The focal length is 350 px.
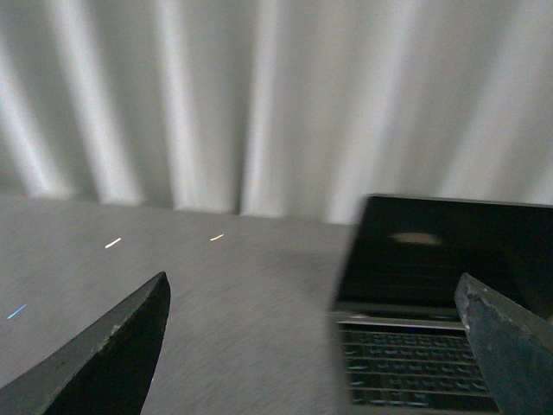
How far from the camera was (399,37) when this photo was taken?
45.5 cm

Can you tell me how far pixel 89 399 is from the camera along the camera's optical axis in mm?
64

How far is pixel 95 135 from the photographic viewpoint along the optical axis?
568 millimetres

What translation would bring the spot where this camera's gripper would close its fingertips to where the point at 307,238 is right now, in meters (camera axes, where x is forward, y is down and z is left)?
(0.488, 0.021, -0.044)

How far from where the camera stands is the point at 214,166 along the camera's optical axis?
1.967ft

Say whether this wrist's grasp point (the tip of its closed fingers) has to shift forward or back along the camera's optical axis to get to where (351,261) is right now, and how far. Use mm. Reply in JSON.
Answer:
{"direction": "forward", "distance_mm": 281}

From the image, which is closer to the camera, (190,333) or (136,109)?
(190,333)

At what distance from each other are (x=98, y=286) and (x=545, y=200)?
2.356 ft

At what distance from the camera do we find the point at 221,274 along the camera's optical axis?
0.503m

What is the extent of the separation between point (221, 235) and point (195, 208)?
3.82 inches

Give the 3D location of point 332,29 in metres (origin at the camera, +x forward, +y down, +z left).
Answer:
(0.492, -0.263, -0.081)

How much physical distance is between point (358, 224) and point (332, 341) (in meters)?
0.158

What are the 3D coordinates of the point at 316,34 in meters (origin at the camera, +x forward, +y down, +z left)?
(0.492, -0.257, -0.058)

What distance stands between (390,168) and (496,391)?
531 mm

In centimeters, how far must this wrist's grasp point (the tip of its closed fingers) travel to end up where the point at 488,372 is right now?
5.0

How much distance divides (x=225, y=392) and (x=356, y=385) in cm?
13.9

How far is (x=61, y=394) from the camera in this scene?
0.192ft

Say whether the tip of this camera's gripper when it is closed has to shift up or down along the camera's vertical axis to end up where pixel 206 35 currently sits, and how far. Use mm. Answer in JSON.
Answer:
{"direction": "up", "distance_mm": 270}

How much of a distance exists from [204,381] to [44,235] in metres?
0.381

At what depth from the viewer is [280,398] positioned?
13.95 inches

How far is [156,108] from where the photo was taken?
56.1 centimetres

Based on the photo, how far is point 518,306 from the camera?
0.083 meters

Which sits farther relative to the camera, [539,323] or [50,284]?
[50,284]

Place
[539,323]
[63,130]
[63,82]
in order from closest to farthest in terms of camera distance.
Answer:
[539,323] < [63,82] < [63,130]

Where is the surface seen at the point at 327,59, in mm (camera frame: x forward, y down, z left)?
(517, -232, -77)

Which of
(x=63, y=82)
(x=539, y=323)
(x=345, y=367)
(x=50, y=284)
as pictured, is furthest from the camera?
(x=63, y=82)

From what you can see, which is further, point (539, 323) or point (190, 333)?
point (190, 333)
